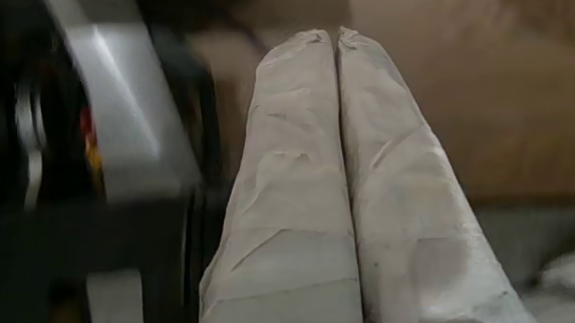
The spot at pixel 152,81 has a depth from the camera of 71.3cm.
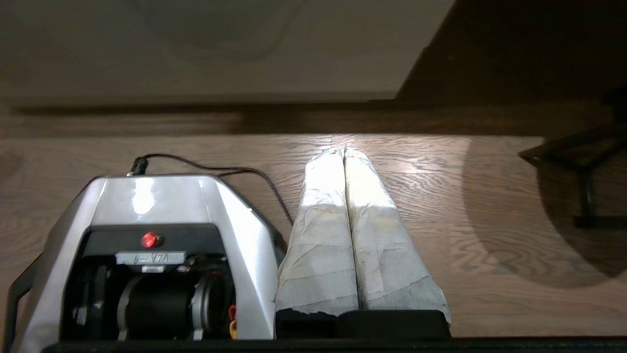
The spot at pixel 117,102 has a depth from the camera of 80.6cm.
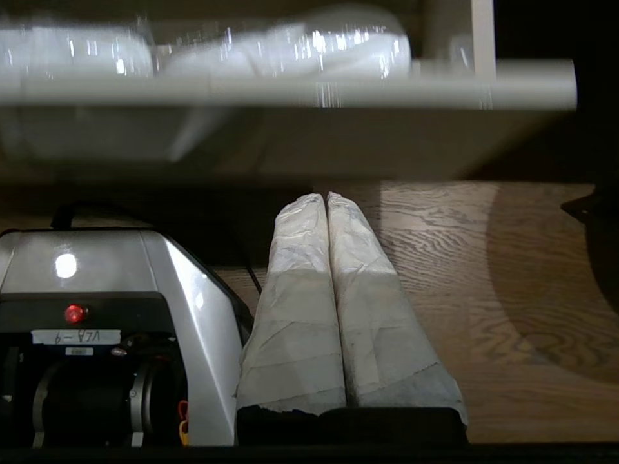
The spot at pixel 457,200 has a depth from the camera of 84.4cm.
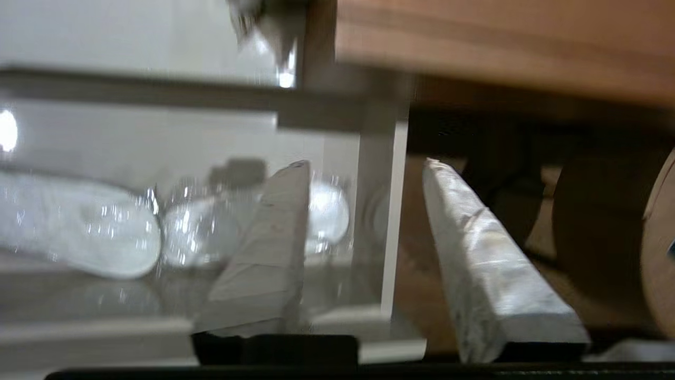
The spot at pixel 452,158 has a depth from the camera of 100.5cm.
